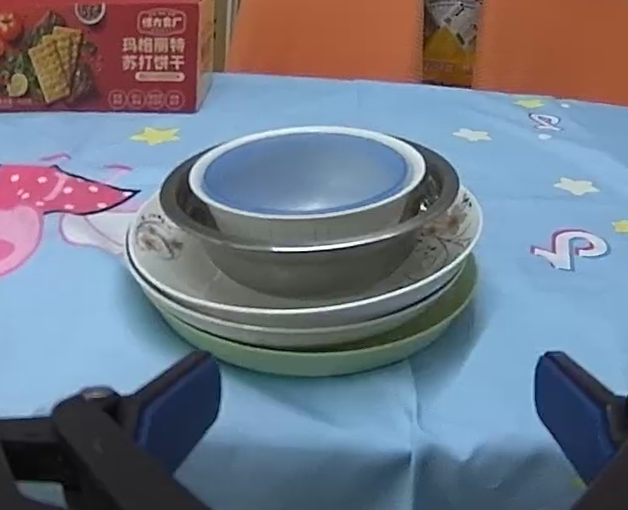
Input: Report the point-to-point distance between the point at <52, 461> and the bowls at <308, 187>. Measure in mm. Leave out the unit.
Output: 277
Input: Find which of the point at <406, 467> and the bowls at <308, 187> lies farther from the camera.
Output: bowls at <308, 187>
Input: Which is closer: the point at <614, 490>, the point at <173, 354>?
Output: point at <614, 490>
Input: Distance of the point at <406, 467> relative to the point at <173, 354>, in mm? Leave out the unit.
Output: 116
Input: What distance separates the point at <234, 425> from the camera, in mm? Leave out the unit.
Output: 250
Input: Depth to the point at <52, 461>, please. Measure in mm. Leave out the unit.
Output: 93
